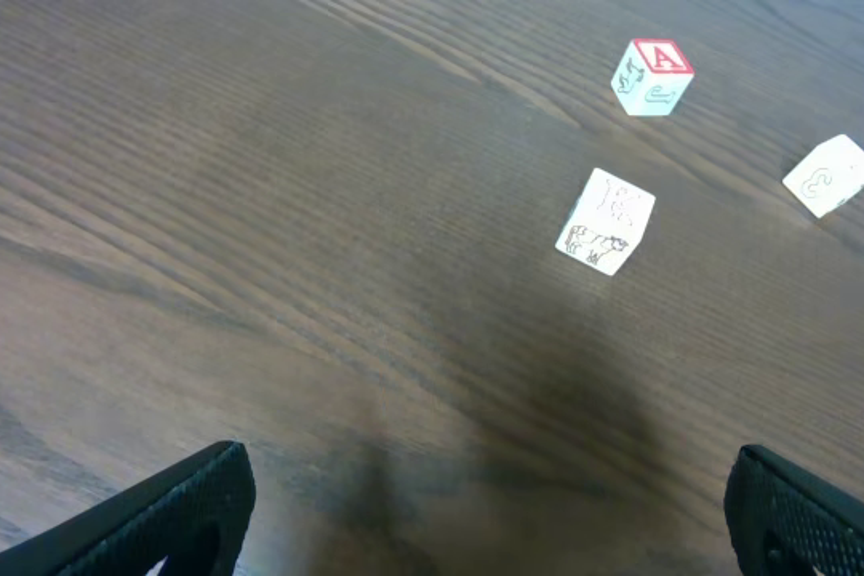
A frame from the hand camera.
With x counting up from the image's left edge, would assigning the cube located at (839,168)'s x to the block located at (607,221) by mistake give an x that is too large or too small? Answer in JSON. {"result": "too large"}
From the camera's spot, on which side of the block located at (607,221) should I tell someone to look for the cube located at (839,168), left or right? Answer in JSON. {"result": "right"}
